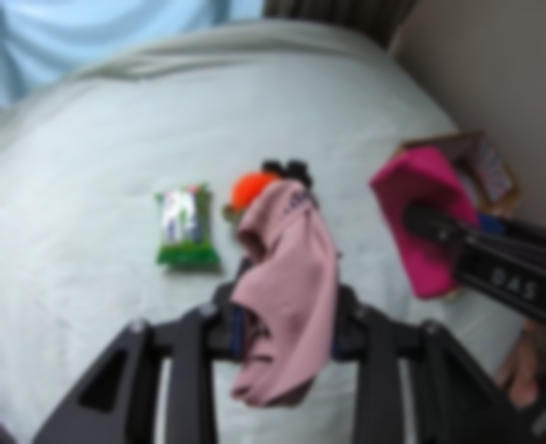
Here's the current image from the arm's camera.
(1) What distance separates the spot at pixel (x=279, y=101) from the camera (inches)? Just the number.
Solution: 15.2
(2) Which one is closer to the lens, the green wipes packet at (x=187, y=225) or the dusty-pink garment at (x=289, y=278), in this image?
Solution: dusty-pink garment
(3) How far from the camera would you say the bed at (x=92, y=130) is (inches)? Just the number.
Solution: 12.3
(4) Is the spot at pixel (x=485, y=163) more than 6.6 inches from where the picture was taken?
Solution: Yes.
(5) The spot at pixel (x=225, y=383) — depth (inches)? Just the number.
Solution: 8.2
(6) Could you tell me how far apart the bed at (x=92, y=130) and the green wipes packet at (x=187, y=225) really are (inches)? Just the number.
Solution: 11.5
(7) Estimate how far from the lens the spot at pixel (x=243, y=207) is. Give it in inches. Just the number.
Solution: 9.7
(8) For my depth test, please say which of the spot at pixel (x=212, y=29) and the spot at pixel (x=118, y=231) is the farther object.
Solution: spot at pixel (x=212, y=29)
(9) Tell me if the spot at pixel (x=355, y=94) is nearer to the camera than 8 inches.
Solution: No.
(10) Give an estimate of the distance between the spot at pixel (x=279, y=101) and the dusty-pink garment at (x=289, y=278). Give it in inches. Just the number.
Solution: 14.9
